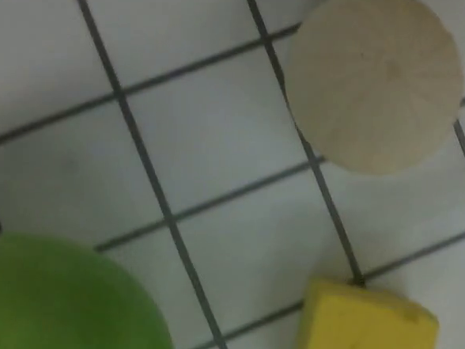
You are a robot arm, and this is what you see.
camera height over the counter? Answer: Roughly 0.227 m
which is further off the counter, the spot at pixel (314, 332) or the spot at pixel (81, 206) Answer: The spot at pixel (314, 332)
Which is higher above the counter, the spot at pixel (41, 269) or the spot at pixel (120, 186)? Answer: The spot at pixel (41, 269)
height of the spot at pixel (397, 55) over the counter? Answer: Roughly 0.027 m
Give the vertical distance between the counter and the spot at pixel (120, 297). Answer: Roughly 0.054 m
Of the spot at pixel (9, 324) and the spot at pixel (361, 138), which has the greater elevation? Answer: The spot at pixel (9, 324)
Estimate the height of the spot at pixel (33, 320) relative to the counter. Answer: Roughly 0.064 m
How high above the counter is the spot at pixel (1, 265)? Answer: Roughly 0.059 m
